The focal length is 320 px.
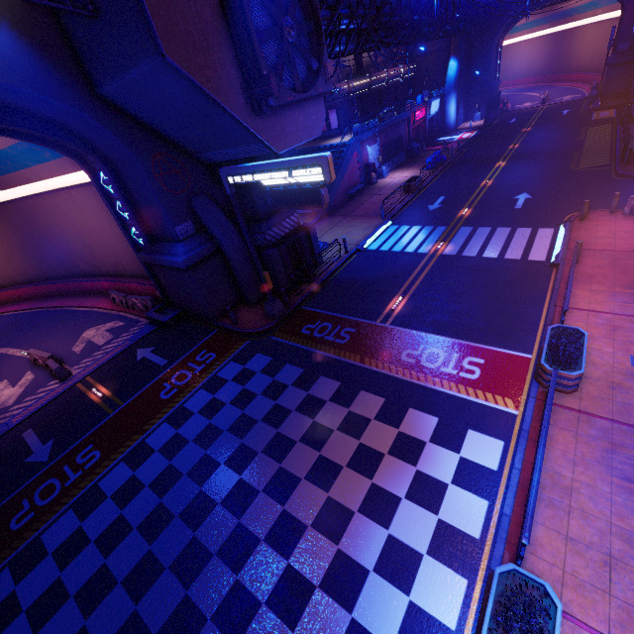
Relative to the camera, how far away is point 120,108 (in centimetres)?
1249

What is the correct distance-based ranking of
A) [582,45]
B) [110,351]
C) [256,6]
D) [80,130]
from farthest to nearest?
[582,45] → [110,351] → [80,130] → [256,6]

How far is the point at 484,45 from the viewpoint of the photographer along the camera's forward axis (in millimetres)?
42844

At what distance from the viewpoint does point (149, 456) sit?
1138 centimetres

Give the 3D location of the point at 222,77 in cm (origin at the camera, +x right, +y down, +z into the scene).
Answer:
(-311, -787, 1042)

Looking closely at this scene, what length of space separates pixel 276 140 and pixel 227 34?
11.3 ft

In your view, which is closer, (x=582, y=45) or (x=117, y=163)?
(x=117, y=163)

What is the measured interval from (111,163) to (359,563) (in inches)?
718

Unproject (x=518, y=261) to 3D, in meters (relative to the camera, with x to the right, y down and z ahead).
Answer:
(10.09, -2.80, 15.87)

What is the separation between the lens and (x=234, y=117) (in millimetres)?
11109

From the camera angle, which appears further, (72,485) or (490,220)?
(490,220)

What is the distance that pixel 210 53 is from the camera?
9.96 m

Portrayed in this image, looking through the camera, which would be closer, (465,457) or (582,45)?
(465,457)

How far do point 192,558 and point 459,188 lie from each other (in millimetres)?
28778

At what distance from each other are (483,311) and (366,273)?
22.5 ft

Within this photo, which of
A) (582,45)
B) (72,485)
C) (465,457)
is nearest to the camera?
(465,457)

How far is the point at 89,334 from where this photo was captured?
20250 mm

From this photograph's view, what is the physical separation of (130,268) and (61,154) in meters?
8.29

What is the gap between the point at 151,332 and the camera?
18609 mm

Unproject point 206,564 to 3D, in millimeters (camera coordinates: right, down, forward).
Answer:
(-2847, 6372, 8172)

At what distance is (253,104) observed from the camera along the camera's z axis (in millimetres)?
11219

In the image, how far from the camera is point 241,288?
57.6ft

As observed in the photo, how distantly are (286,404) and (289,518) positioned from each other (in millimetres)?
3933
